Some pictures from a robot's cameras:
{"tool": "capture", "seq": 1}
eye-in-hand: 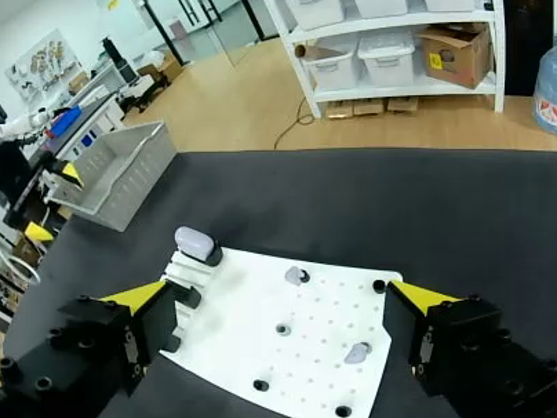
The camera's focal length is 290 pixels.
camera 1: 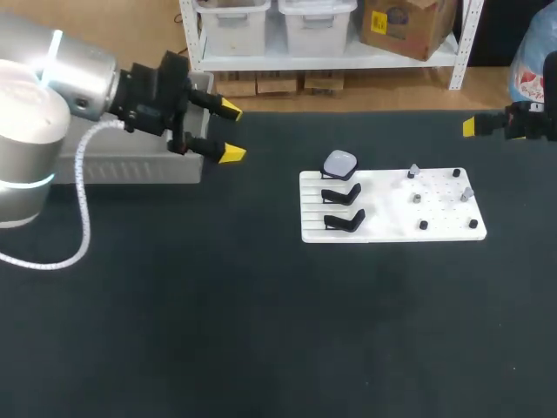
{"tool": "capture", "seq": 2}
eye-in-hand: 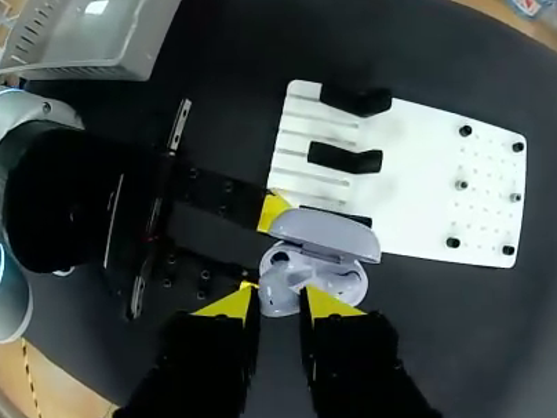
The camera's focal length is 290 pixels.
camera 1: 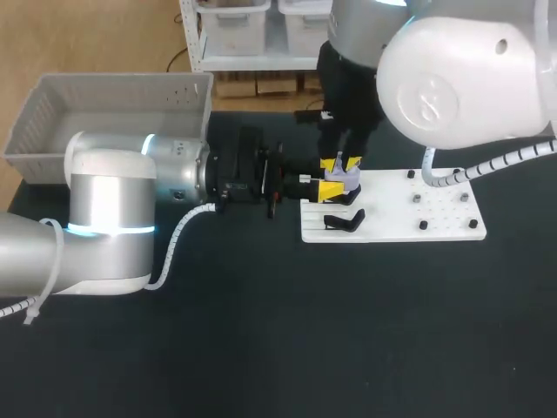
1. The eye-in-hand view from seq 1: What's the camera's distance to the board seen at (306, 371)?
I'd estimate 23.6 cm.
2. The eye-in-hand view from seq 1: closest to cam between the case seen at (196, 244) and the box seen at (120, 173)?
The nearer one is the case.
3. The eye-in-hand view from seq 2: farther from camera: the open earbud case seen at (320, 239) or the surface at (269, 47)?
The surface at (269, 47) is farther.
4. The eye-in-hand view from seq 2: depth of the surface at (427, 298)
Estimated at 27.2 cm.
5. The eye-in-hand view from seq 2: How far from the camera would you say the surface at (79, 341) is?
I'd say 32.0 cm.
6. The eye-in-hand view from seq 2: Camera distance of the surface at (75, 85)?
It's roughly 32.8 cm from the lens.
